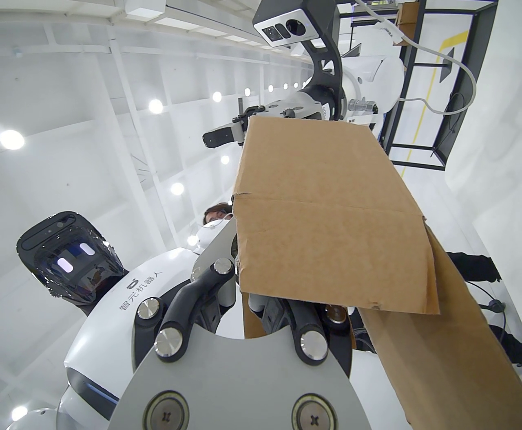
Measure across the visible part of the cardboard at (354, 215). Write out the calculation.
Real span ≈ 7.1 cm
Edges: (233, 207), (423, 220)
Span in the image = √((423 − 233)² + (220 − 207)²) = 190 px
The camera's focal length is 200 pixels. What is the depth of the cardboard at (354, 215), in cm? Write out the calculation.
Depth = focal length × real span / span in the image = 200 × 7.1 / 190 = 7.5 cm
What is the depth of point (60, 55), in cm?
240.9
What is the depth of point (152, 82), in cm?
337.9
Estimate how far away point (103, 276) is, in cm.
44.7
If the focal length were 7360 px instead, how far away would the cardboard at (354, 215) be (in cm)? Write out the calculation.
Depth = focal length × real span / span in the image = 7360 × 7.1 / 190 = 275.0 cm
